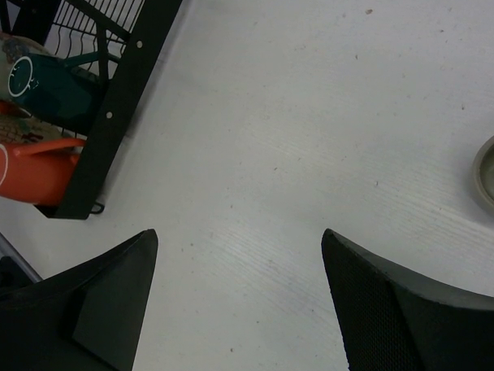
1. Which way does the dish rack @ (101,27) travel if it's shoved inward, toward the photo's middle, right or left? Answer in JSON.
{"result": "right"}
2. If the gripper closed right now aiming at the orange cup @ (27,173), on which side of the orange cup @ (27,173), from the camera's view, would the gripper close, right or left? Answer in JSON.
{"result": "right"}
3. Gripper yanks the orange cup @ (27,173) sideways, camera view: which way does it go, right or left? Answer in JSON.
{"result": "right"}
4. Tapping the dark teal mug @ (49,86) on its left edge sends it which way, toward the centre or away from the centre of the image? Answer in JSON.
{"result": "toward the centre"}
